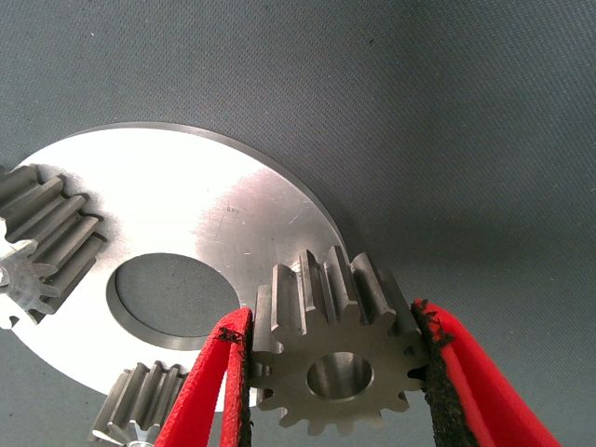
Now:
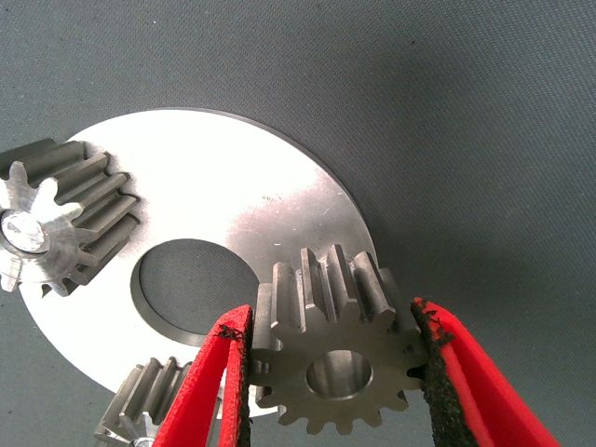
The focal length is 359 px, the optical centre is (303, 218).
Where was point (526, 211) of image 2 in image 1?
[499, 206]
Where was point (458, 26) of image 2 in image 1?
[419, 20]
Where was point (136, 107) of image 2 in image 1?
[87, 125]
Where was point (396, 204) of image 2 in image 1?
[365, 206]
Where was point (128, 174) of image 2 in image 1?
[87, 195]
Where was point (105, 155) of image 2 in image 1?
[60, 178]
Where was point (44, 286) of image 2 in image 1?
[11, 317]
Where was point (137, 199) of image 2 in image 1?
[100, 219]
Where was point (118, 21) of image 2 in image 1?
[54, 36]
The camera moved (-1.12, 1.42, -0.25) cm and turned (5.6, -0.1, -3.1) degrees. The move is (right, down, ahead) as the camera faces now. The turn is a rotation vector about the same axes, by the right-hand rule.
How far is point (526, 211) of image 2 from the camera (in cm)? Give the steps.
Same point in image 1: (499, 206)
Lens distortion: small
Without the rotation = (499, 206) rotated by (-5.6, 0.1, 3.1) degrees = (500, 252)
Disparity in y = 252 − 211 = 41 px
Pixels from centre = 252 − 218 = 34 px
Depth = (focal length × move down − pixels from centre × move ahead) ÷ disparity = (359 × 1.42 − 34 × (-0.25)) ÷ 41 = (509.78 − (-8.5)) ÷ 41 = 518.28 ÷ 41 = 12.6 cm
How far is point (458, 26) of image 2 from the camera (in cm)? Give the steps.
Same point in image 1: (419, 20)
Lens distortion: small
Without the rotation = (419, 20) rotated by (-5.6, 0.1, 3.1) degrees = (423, 70)
Disparity in y = 70 − 26 = 44 px
Pixels from centre = 70 − 218 = -148 px
Depth = (focal length × move down − pixels from centre × move ahead) ÷ disparity = (359 × 1.42 − (-148) × (-0.25)) ÷ 44 = (509.78 − 37) ÷ 44 = 472.78 ÷ 44 = 10.7 cm
